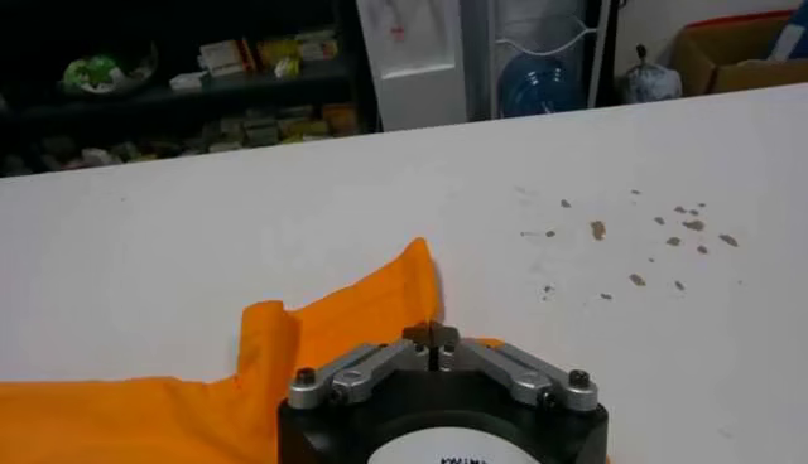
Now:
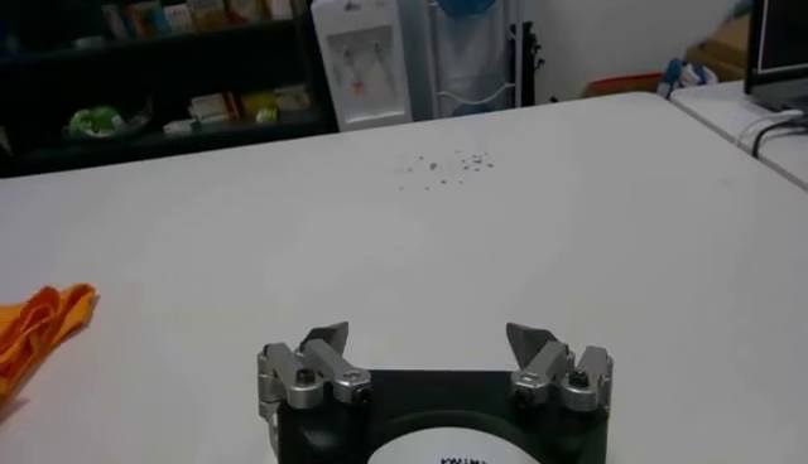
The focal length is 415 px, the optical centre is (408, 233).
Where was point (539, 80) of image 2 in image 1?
[624, 22]
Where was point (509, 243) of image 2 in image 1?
out of view
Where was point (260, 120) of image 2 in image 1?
[280, 73]
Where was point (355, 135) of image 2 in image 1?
[426, 140]
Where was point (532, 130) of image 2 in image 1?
[782, 151]
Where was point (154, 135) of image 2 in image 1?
[160, 90]
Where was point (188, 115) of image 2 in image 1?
[198, 66]
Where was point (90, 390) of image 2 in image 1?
out of view
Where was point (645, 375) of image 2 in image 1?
out of view
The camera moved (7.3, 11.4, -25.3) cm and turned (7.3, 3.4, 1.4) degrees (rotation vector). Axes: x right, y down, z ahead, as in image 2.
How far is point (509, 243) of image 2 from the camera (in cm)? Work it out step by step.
Match in image 1: out of view, so can't triangulate
Depth: about 37.6 cm
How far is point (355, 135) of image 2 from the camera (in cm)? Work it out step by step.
Match in image 1: (426, 140)
Lens distortion: small
Without the rotation = (426, 140) rotated by (-7.3, -3.4, -1.4) degrees = (400, 194)
Shift in y = 194 - 135 = 59 px
Pixels from centre = 194 - 233 = -39 px
Depth = (focal length * move down - pixels from centre * move ahead) / shift = (415 * 11.4 - (-39) * (-25.3)) / 59 = (4731 - 986.7) / 59 = 3744.3 / 59 = 63.5 cm
